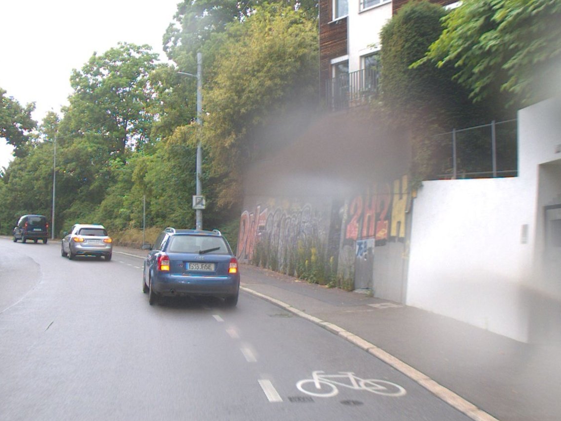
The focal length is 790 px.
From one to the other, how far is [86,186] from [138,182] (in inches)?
656

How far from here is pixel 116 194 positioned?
53515 mm

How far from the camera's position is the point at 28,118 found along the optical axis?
3662 centimetres

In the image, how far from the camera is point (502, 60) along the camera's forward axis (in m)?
12.4

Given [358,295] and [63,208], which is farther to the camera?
[63,208]

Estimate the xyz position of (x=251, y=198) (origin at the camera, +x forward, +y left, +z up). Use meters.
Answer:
(30.07, 1.10, 0.43)

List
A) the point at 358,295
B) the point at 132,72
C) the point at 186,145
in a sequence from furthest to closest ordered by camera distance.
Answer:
the point at 132,72
the point at 186,145
the point at 358,295

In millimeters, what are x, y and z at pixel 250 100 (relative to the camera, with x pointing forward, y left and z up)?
(30141, 1133, 3970)

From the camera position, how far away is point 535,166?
35.7 feet

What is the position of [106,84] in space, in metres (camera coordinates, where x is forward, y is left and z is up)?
(57.17, 12.58, 8.66)

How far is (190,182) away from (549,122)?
2795cm

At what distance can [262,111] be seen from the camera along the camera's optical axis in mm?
30485

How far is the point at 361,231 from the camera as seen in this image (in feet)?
60.2

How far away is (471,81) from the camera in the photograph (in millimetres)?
16143

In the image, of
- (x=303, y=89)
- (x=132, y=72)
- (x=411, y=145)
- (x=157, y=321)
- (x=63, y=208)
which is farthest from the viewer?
(x=63, y=208)

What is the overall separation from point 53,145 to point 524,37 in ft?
206

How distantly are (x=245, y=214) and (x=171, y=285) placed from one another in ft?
54.1

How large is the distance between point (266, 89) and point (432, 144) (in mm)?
15081

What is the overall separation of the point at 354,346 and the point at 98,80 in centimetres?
5249

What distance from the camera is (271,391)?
7352 millimetres

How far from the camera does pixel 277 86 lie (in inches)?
1179

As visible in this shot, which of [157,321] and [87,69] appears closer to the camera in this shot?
[157,321]

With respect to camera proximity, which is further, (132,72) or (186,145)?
(132,72)
